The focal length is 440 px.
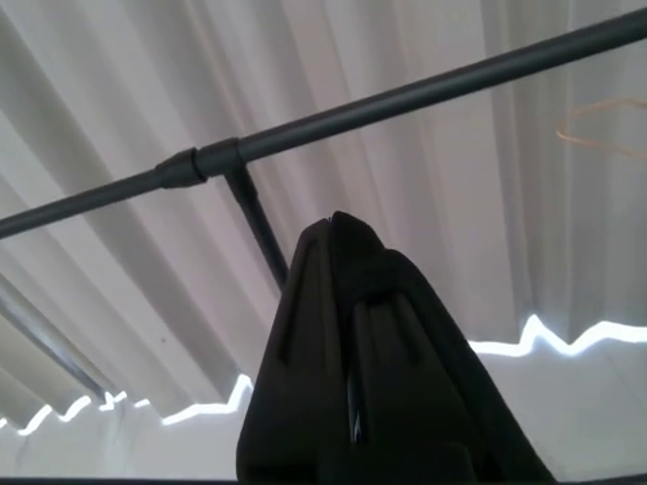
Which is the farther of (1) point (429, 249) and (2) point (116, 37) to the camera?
(1) point (429, 249)

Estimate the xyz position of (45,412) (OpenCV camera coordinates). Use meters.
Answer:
(-1.138, 0.699, 1.721)

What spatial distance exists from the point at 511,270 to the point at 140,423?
54.22 inches

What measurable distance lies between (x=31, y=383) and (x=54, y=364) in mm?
163

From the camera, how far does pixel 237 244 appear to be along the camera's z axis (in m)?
1.178

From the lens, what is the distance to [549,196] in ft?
3.693

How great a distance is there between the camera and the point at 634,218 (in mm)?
1167

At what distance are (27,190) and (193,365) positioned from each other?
764mm

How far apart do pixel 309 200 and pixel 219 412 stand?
890 mm

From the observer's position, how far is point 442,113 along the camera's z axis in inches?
38.66

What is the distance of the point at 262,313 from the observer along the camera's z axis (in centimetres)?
137.2

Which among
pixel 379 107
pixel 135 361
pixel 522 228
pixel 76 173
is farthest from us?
pixel 135 361

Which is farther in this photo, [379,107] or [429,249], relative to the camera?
[429,249]

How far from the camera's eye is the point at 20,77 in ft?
2.780

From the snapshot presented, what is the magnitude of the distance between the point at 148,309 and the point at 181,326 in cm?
12.2

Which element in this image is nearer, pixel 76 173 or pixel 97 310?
pixel 76 173

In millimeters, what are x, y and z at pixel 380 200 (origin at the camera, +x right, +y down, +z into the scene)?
(144, -107, 1127)

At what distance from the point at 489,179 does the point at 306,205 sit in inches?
17.69

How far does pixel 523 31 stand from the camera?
87.6 centimetres

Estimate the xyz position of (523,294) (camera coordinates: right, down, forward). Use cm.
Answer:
(58.6, 15.3, 133.0)

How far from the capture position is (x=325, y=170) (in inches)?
41.80

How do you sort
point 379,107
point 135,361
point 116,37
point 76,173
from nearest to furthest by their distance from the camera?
point 379,107, point 116,37, point 76,173, point 135,361

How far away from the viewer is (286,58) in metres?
0.874
